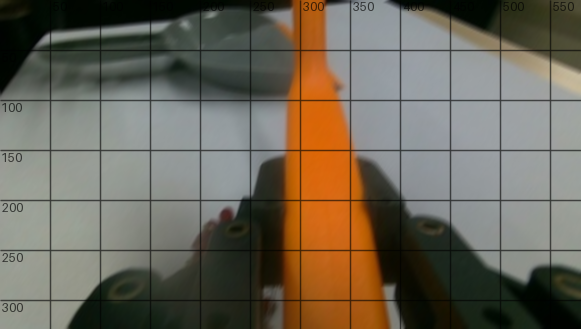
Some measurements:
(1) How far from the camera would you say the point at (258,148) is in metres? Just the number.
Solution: 0.215
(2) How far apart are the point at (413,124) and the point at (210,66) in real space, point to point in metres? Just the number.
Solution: 0.170
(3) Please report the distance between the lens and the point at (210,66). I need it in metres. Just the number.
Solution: 0.243
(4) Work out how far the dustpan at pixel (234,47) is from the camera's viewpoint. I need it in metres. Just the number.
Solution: 0.342
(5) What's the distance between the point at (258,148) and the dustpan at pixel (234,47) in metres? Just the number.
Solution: 0.183
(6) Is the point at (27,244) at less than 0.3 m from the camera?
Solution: yep
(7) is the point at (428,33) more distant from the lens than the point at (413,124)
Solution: yep
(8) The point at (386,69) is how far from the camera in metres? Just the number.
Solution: 0.306
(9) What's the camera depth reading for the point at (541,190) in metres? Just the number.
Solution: 0.183
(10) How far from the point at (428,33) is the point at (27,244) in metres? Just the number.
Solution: 0.440
